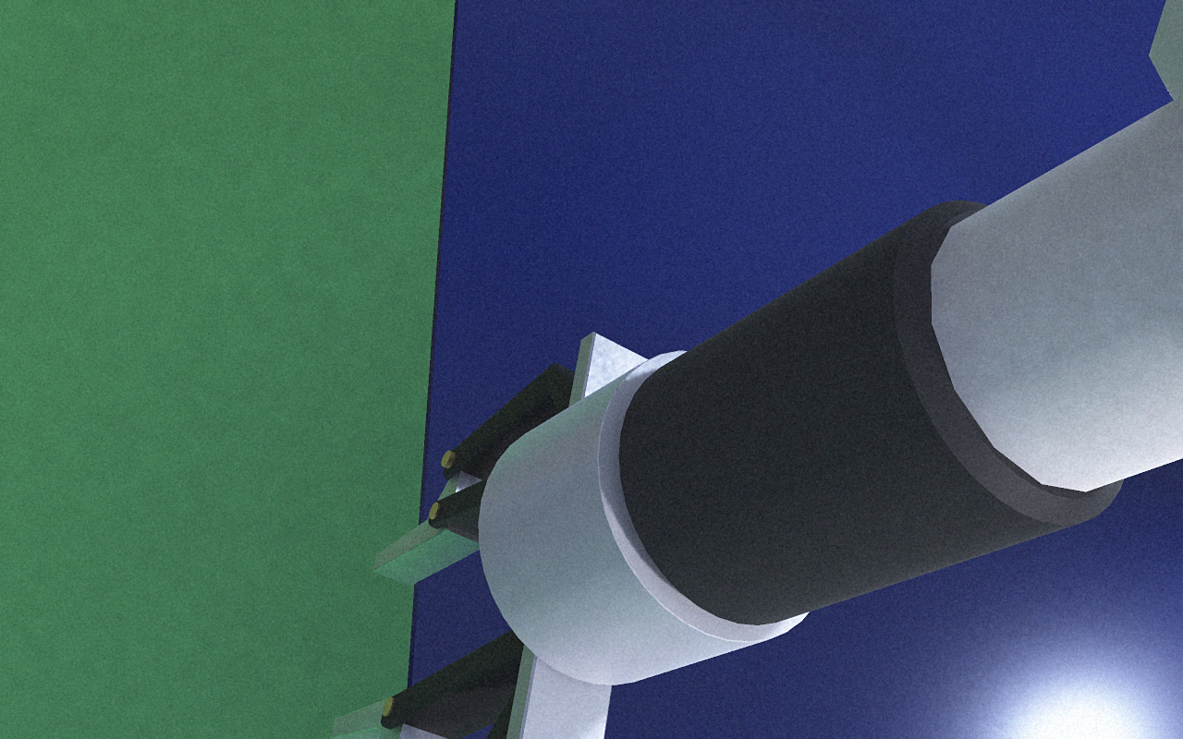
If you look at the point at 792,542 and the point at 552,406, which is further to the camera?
the point at 552,406

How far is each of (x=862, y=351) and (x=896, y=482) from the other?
0.064ft

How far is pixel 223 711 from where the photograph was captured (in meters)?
1.146

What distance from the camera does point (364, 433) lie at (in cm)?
128.1

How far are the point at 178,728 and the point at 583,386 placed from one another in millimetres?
945

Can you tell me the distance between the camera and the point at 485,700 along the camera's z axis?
303 mm

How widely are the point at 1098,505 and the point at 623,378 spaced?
0.089m

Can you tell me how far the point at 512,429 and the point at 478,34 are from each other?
1.342ft

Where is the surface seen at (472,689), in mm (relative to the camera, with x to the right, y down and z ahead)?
(-26, 69, 298)

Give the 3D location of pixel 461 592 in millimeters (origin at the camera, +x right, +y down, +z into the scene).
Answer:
(-52, 89, 550)

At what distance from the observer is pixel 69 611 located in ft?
3.887

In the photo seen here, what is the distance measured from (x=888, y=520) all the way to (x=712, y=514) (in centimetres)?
3.2

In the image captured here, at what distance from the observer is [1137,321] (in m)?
0.169

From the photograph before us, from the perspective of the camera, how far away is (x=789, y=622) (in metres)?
0.257

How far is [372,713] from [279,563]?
2.981 ft

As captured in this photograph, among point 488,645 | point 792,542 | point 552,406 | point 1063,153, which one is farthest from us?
point 1063,153

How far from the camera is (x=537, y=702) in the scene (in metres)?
0.269

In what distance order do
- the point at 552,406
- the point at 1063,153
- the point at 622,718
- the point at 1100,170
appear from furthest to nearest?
the point at 1063,153, the point at 622,718, the point at 552,406, the point at 1100,170

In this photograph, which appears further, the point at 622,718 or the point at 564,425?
the point at 622,718

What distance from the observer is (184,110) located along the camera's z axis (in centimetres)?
146.6

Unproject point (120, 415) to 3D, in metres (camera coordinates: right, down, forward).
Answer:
(-0.437, 0.042, 1.281)

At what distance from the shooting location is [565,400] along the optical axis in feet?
1.031
